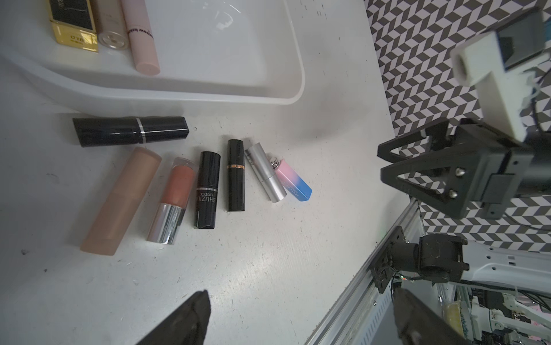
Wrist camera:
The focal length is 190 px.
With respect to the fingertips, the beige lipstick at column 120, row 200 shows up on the left side of the frame.
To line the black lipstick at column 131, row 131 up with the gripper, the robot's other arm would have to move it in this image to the right.
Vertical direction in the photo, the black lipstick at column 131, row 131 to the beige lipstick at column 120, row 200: down.
